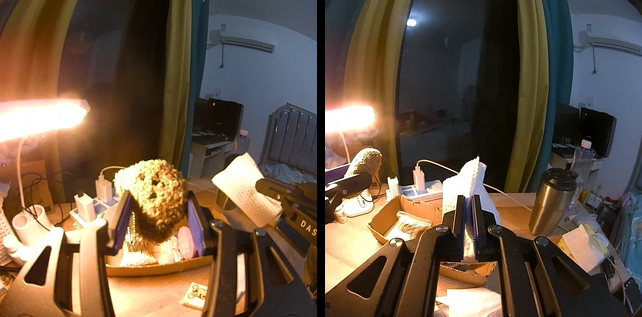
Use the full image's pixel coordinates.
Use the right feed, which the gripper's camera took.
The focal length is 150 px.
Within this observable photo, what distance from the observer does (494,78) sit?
0.846m

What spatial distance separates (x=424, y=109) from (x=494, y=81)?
1.537ft

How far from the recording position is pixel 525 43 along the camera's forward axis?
67.1 centimetres

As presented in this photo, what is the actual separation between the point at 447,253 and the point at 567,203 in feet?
1.003

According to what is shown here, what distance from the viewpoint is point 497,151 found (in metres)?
1.001

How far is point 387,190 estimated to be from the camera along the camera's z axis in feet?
1.297

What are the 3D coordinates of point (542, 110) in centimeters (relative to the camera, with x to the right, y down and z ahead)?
(37.4, -29.4, 85.5)

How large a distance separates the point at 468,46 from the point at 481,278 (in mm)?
1030

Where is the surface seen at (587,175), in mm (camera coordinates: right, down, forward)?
(326, 51, 382)

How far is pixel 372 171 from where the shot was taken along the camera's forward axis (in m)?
0.133

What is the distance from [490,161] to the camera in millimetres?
1006

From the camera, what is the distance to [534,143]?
0.912 meters

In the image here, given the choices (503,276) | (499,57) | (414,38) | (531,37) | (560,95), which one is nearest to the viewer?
(503,276)

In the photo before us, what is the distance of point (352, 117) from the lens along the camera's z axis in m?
0.186

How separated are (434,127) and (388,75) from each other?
0.401m

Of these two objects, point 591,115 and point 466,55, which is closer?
point 466,55

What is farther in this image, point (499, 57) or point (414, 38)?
point (499, 57)
